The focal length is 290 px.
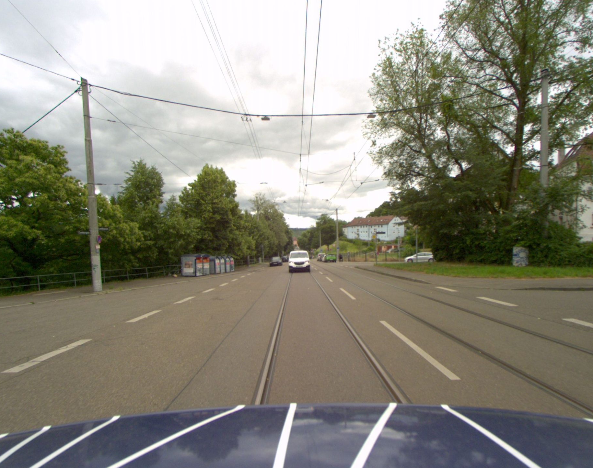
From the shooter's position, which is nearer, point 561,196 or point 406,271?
point 561,196

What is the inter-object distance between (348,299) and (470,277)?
7.18 meters

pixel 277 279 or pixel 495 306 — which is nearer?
pixel 495 306

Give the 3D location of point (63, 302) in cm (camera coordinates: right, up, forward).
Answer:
(-1115, -329, 1377)

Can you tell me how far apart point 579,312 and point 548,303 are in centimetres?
136

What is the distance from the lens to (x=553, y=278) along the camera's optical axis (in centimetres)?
1163

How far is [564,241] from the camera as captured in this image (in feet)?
51.7

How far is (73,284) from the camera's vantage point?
18.6 meters

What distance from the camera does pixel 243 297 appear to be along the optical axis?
1158cm

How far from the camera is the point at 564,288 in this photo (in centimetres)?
1038

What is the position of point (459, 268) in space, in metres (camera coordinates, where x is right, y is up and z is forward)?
(10.34, -2.23, 18.83)

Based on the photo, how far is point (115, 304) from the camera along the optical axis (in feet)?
37.4

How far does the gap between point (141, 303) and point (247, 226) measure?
30.2 meters

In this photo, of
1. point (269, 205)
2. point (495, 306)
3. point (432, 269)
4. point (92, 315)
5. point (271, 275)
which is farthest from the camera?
point (269, 205)

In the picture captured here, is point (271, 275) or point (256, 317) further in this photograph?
point (271, 275)

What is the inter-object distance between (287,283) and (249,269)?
64.3ft

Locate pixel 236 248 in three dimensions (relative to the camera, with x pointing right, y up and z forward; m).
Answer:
(-7.61, -1.85, 36.96)

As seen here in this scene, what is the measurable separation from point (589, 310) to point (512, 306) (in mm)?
1573

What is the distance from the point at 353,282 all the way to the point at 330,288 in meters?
2.99

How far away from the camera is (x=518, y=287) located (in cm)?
1118

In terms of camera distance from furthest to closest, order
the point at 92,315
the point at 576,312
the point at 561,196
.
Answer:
the point at 561,196 > the point at 92,315 > the point at 576,312

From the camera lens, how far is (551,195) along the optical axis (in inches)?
592

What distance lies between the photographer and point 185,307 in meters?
9.85
